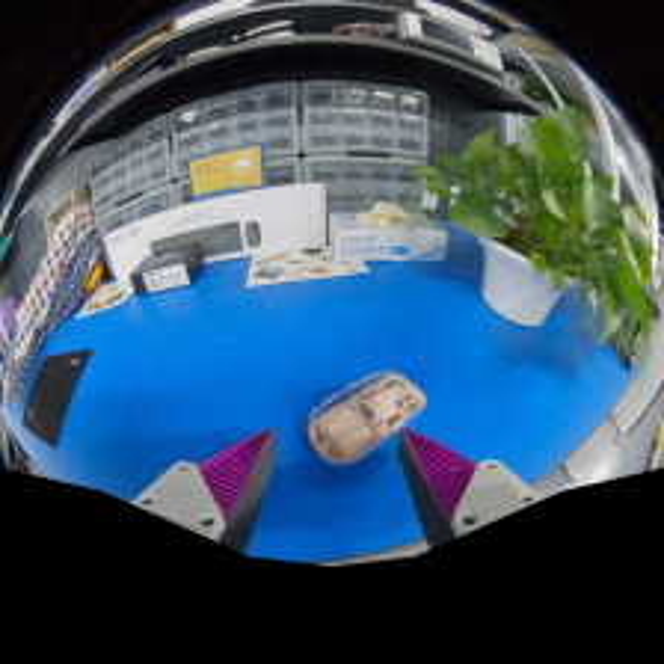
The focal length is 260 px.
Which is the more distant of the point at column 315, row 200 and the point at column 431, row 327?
Farther: the point at column 315, row 200

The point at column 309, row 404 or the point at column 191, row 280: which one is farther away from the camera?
The point at column 191, row 280 is more distant.

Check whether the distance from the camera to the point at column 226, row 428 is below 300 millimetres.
yep

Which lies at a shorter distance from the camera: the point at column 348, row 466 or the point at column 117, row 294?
That would be the point at column 348, row 466.

